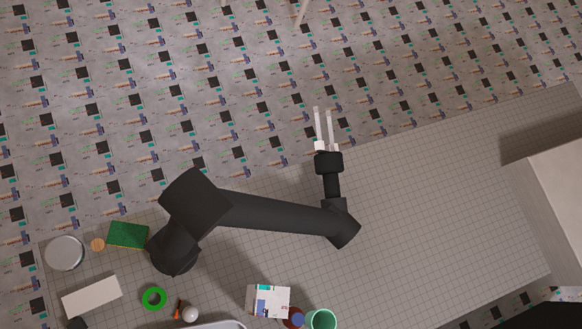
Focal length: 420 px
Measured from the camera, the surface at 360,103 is 2080 mm away.
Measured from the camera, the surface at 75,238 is 1011 mm away.
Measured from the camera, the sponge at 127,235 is 1033 mm away.
